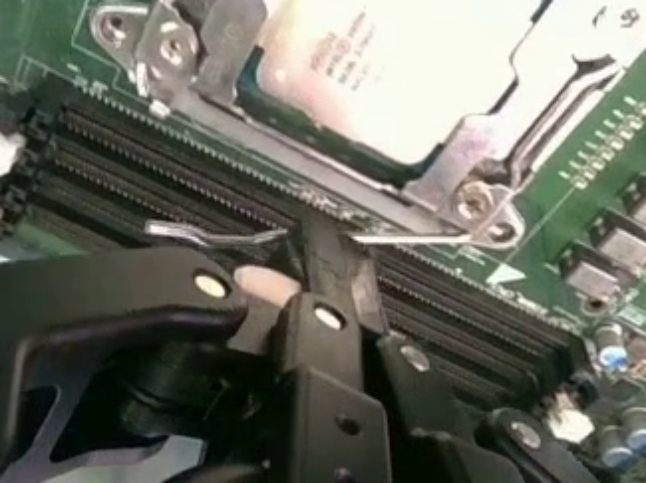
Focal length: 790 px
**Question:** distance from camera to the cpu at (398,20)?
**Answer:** About 14.9 cm

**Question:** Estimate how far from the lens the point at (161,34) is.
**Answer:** About 15.5 cm

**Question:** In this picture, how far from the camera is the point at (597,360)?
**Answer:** About 19.4 cm

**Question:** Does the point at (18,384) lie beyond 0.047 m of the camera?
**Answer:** Yes

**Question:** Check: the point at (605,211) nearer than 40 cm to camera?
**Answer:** Yes

